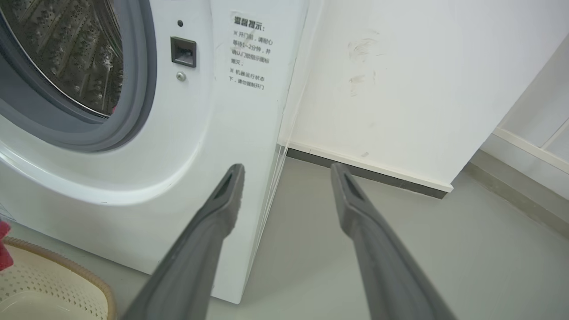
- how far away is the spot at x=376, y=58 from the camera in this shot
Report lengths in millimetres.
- 682 mm.
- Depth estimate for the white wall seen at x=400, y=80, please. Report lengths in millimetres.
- 698 mm.
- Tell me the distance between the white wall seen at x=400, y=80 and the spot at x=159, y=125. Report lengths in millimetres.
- 719 mm.
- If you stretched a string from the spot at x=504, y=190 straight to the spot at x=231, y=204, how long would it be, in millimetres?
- 1393 mm.
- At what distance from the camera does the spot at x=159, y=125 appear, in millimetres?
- 245 mm.
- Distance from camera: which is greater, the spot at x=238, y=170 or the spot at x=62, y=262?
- The spot at x=62, y=262.
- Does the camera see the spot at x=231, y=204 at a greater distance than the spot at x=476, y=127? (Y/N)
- N.
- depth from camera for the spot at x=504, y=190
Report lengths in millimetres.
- 985 mm.
